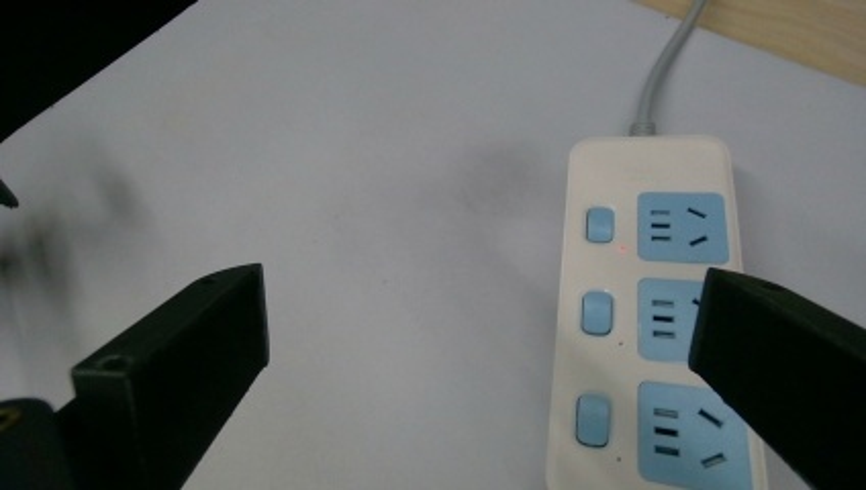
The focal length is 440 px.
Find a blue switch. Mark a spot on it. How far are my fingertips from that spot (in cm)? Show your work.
Where the fingertips would meet: at (467, 279), depth: about 11.2 cm
Blue switch: at (593, 403), depth: about 16.4 cm
Ahead = object depth - fingertip depth = 16.4 - 11.2 = 5.2 cm
Right of the fingertips: about 5.1 cm
Down from the fingertips: about 5.0 cm
Straight-line distance = sqrt(ahead^2 + right^2 + down^2) = sqrt(5.2^2 + 5.1^2 + 5.0^2) = 8.8 cm
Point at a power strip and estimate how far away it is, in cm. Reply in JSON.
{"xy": [648, 433], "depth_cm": 15.6}
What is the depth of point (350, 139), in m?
0.304
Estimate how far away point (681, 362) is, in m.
0.163
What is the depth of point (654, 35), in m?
0.270
